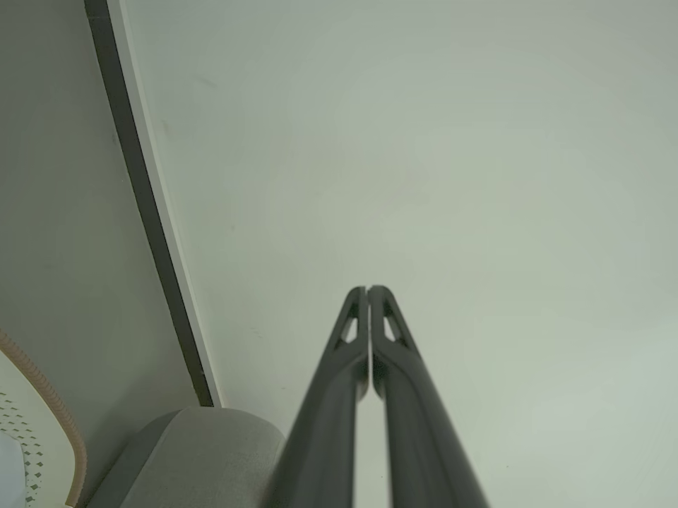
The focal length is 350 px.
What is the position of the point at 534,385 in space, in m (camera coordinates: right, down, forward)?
(0.526, 0.354, 0.866)

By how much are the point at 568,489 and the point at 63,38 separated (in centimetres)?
173.1

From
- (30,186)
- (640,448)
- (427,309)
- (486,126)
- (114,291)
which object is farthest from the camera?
(640,448)

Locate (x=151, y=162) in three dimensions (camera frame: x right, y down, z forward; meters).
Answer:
(-0.370, -0.181, 0.706)

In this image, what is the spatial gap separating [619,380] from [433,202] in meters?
0.71

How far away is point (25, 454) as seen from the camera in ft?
1.37

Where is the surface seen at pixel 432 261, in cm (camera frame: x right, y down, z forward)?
(20.8, 1.7, 75.0)

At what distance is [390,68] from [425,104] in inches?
3.45

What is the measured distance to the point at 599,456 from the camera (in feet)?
3.13

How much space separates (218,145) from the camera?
2.257ft

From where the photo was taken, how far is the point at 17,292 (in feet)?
1.64

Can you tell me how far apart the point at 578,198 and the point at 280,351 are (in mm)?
771

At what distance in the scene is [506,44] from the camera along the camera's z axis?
0.56 metres

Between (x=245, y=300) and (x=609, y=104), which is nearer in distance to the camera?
(x=609, y=104)

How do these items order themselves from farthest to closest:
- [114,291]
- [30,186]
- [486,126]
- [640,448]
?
[640,448] > [114,291] > [486,126] > [30,186]

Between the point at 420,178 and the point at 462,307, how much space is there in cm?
32.8

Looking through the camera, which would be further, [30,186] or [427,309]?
[427,309]

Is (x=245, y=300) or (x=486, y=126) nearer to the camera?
(x=486, y=126)

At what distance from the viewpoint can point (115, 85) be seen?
0.65 meters

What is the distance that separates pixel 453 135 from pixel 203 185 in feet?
1.66

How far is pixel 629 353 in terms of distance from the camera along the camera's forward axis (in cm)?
78.5

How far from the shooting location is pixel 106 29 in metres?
0.61

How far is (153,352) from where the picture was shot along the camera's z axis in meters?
0.81
